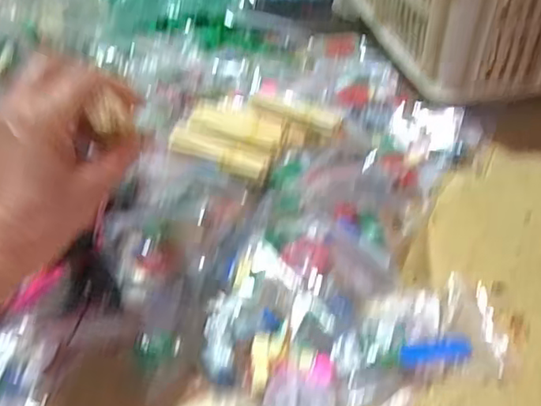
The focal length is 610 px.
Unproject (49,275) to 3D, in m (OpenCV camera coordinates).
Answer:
(-0.142, 0.046, 0.390)

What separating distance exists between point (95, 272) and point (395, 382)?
0.670 feet

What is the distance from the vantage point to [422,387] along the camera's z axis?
36.3cm

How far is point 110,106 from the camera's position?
33.9 centimetres

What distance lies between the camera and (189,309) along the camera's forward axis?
16.52 inches

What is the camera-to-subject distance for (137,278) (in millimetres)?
425

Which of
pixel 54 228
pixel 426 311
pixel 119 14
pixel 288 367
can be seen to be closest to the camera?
pixel 54 228

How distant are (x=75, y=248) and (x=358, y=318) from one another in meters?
0.19

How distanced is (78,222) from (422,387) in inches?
8.63

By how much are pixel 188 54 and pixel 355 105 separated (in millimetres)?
219

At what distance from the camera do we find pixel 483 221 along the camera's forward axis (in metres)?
0.47

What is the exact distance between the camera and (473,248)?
0.46 meters

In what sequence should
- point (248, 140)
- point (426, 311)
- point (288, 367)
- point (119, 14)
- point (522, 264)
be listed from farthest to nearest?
point (119, 14) → point (248, 140) → point (522, 264) → point (426, 311) → point (288, 367)

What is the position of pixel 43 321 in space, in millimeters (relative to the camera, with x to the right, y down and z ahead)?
(-144, 75, 386)

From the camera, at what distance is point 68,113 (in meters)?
0.32

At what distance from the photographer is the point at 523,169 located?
1.699 ft

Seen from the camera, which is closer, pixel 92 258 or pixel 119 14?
pixel 92 258

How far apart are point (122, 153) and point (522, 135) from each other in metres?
0.37

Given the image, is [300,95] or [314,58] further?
[314,58]

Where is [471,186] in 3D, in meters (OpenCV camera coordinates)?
(0.163, -0.013, 0.506)

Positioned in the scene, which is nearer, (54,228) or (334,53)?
(54,228)

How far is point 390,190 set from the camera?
48.5 cm

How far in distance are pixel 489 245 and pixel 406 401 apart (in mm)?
155
